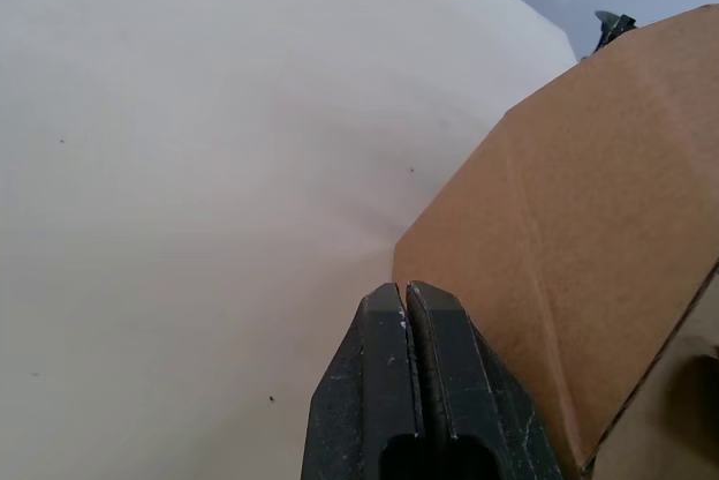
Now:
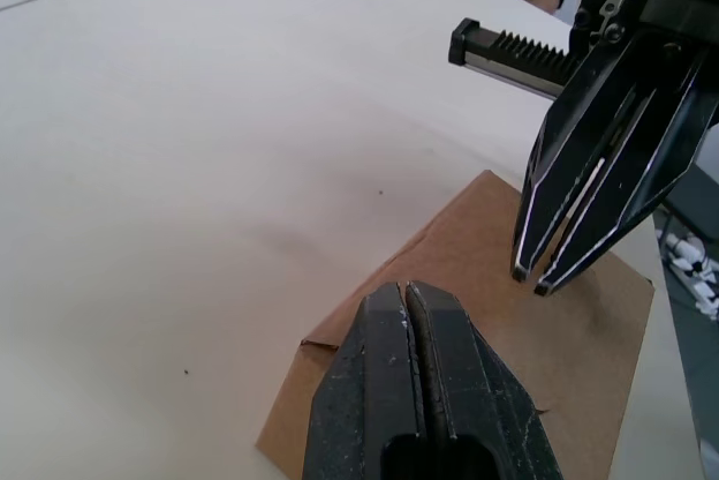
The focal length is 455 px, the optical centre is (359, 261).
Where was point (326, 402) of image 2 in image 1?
on the gripper
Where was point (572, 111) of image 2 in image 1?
moved
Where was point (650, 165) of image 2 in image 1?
moved
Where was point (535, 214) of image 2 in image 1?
moved
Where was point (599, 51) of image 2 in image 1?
moved
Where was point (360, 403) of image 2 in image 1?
on the gripper
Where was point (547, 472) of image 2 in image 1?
on the gripper
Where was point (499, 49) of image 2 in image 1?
moved
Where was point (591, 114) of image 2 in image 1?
out of view
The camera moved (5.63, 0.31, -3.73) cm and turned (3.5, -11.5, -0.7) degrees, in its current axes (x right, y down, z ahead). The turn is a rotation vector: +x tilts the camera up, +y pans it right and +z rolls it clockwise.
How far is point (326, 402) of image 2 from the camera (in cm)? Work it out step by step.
Match in image 1: it moves with the camera, so can't triangulate
Estimated depth: about 6.3 cm
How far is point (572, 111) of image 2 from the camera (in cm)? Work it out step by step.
Match in image 1: it moved, so can't triangulate
Estimated depth: about 10.6 cm
